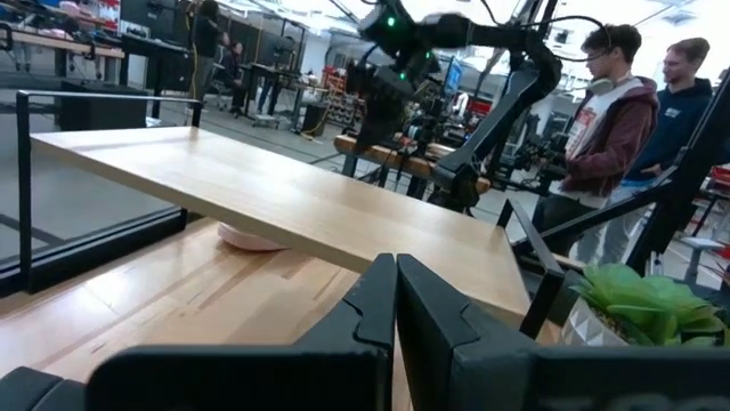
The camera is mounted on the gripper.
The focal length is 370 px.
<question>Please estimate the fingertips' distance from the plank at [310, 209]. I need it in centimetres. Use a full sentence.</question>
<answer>The distance from the fingertips to the plank at [310, 209] is 20.3 centimetres.</answer>
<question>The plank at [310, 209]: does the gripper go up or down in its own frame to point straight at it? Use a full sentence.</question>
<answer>In the gripper's own frame, the vertical direction toward the plank at [310, 209] is down.</answer>
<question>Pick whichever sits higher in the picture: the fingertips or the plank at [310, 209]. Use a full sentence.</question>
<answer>In the picture, the plank at [310, 209] appears higher than the fingertips.</answer>
